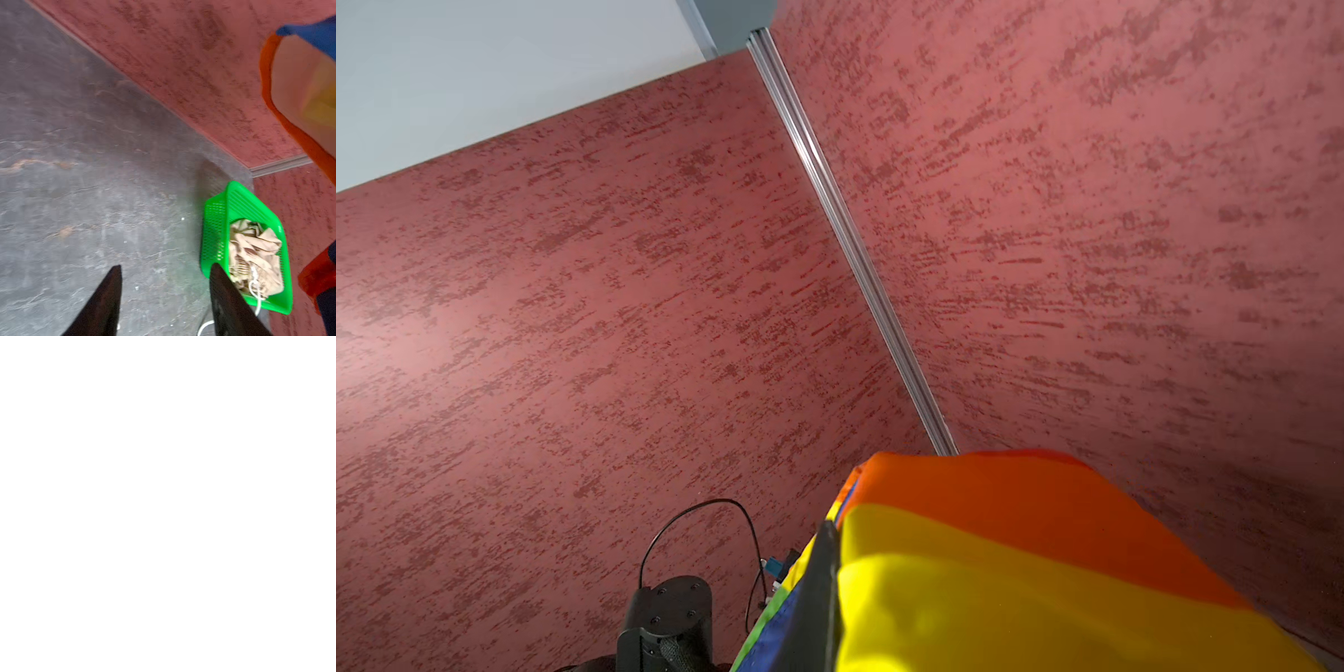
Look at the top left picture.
Compute the depth of the green perforated basket at pixel (x=216, y=221) in camera coordinates. 47.4 cm
Relative to the gripper, how far over to the left or right is the green perforated basket at pixel (x=216, y=221)? 13.1 cm to the right
